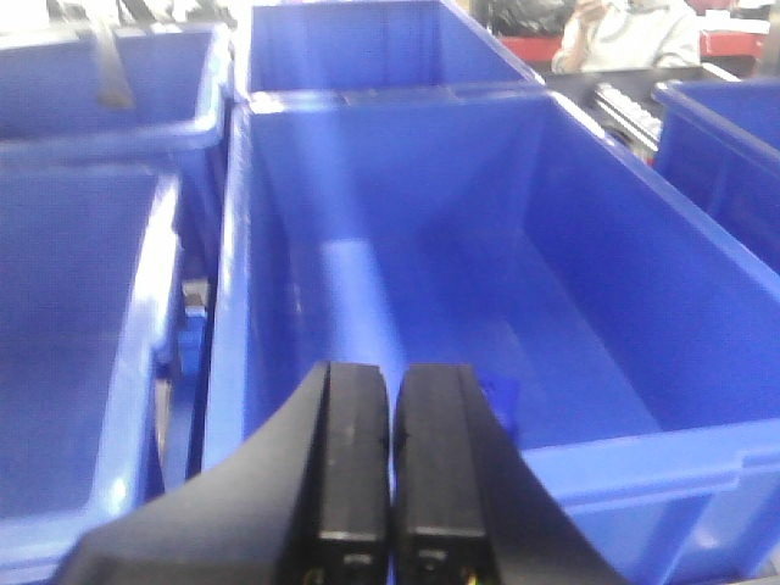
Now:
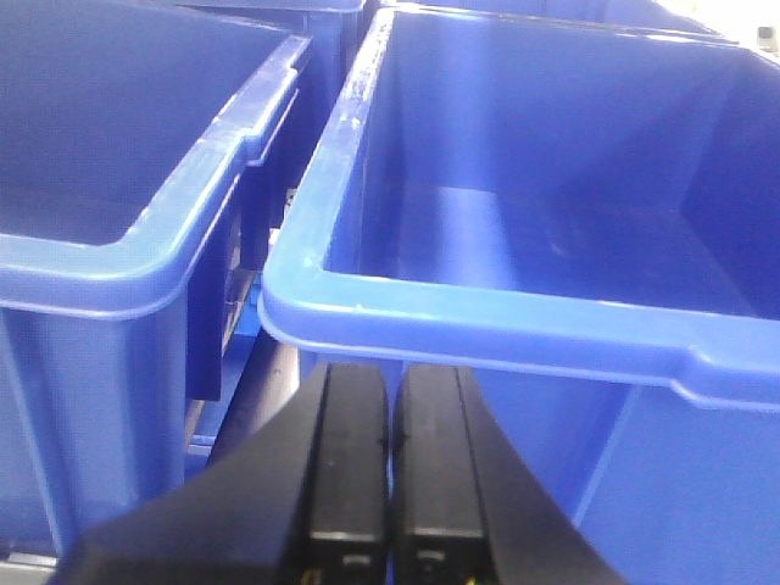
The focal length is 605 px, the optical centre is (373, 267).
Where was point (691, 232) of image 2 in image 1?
[533, 247]
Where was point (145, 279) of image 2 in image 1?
hidden
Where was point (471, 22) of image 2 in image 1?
[320, 112]
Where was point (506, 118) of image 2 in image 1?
[367, 182]
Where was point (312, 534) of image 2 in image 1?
on the gripper
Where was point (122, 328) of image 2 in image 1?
hidden
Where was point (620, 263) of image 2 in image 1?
[480, 294]
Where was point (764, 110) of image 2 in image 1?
[567, 153]
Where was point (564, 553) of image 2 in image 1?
on the gripper
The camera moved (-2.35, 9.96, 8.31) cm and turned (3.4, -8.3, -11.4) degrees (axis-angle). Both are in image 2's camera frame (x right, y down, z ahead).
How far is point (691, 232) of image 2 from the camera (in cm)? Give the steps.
Match in image 1: (533, 247)
Lens distortion: small
With the camera's turn undone = (533, 247) rotated by (-3.4, 8.3, 11.4) degrees = (628, 325)
Parallax in y = 325 - 232 = 93 px
Pixels from centre = 325 - 267 = 58 px
Depth = (focal length * move down - pixels from centre * move ahead) / parallax = (605 * 9.96 - 58 * 8.31) / 93 = (6025.8 - 481.98) / 93 = 5543.82 / 93 = 59.6 cm
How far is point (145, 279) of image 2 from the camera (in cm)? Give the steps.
Match in image 1: hidden, so can't triangulate
Depth by eye ≈ 17.5 cm
